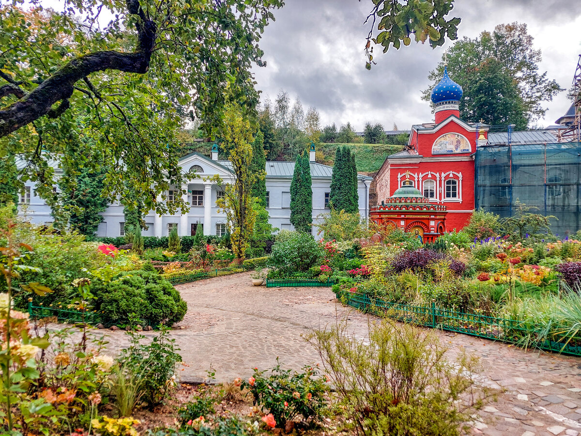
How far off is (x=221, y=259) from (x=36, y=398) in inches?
602

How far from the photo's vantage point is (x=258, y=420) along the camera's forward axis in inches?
111

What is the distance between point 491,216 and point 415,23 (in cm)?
1813

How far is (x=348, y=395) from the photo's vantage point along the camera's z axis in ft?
8.82

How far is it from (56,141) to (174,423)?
4.29 m

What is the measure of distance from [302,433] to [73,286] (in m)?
5.44

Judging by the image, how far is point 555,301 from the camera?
19.3ft

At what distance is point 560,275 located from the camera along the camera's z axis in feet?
24.0

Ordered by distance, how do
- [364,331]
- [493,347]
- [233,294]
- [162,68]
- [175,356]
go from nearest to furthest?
1. [175,356]
2. [162,68]
3. [493,347]
4. [364,331]
5. [233,294]

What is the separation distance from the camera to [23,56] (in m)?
4.21

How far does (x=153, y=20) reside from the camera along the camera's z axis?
360 centimetres

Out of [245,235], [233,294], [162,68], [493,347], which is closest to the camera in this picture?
[162,68]

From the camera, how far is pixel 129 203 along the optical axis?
5.11 meters

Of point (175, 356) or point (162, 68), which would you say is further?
point (162, 68)

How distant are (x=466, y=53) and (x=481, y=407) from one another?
41667 mm

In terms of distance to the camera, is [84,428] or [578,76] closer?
[84,428]

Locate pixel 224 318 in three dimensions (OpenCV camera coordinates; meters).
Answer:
(-1.60, 2.44, 7.77)

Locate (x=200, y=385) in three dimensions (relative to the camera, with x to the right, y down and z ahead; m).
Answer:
(-0.96, 1.80, 3.44)

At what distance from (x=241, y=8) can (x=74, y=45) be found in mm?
4878

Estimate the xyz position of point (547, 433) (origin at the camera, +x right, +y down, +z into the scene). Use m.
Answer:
(2.37, 1.98, 2.95)

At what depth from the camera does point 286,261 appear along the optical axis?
1326 centimetres

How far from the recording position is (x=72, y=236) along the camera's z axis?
27.9ft

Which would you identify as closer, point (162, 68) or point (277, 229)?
point (162, 68)
